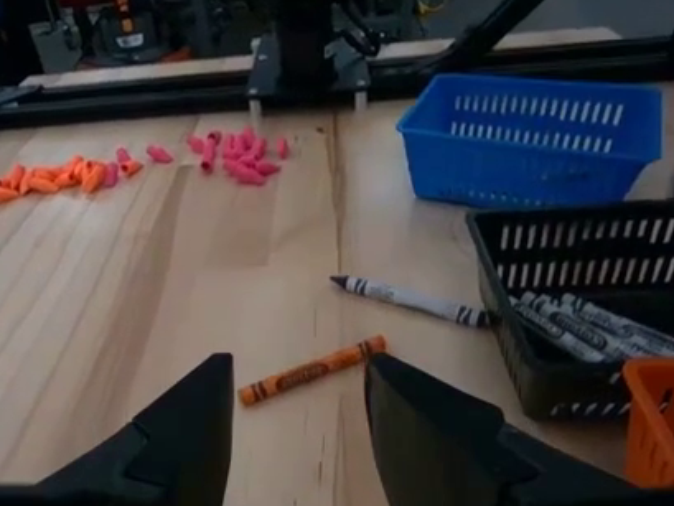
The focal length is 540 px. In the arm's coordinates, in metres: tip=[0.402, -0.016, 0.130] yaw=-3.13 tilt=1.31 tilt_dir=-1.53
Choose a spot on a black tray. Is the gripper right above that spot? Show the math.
Black tray: pixel (653, 300)
Spot straight below the gripper: below the picture
Offset right in the picture ≈ 0.192 m
Offset up in the picture ≈ 0.153 m
Picture right, in the arm's axes = (cos(yaw), sin(yaw)) = (cos(-3.13), sin(-3.13)) = (-1.000, -0.012)
Picture up, in the arm's axes = (-sin(yaw), cos(yaw)) = (0.012, -1.000)
Move = offset right × picture right + offset up × picture up = 0.192 × (-1.000, -0.012) + 0.153 × (0.012, -1.000) = (-0.190, -0.155) m
Target = tip + move = (0.402, -0.016) + (-0.190, -0.155) = (0.212, -0.171) m
Length of the move = √((-0.190)² + (-0.155)²) = 0.245 m
Lined up (within 0.02 m)? 0.245 ≥ 0.02, so no
